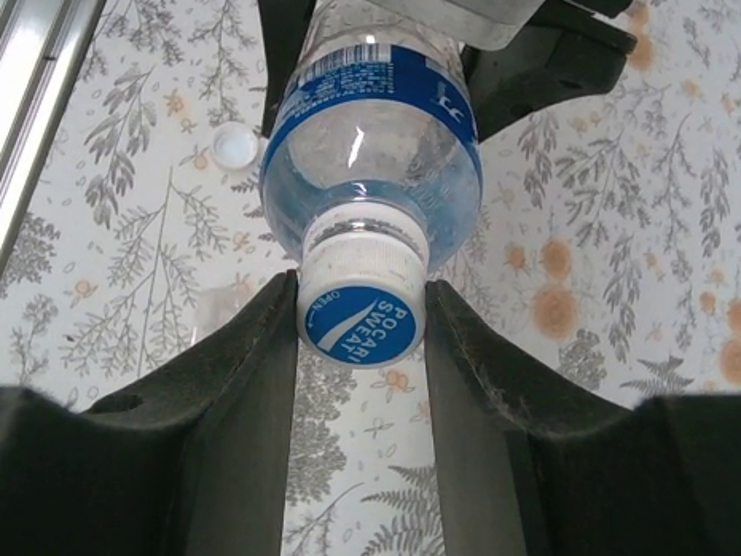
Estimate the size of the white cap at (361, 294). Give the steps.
Physical size ≈ 3.7 cm
Endpoints: (358, 367), (366, 203)
Size in pixels = √((366 - 358)² + (367 - 203)²) = 164 px
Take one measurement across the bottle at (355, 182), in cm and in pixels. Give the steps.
Physical size ≈ 6.3 cm
Endpoints: (266, 149), (474, 226)
Size in pixels = √((474 - 266)² + (226 - 149)²) = 222 px
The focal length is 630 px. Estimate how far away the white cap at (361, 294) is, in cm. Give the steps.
Distance from the camera = focal length × physical size / size in pixels = 630 × 3.7 / 164 = 14.2 cm
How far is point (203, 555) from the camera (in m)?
0.068
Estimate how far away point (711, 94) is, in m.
0.599
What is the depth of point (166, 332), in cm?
39.0
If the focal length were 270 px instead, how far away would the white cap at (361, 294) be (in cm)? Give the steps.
Distance from the camera = focal length × physical size / size in pixels = 270 × 3.7 / 164 = 6.1 cm
